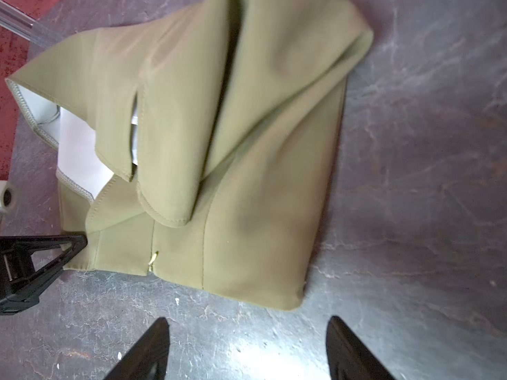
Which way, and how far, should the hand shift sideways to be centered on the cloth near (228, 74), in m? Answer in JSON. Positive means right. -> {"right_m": -0.011}
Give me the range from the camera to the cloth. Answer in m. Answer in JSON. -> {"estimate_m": 0.143}
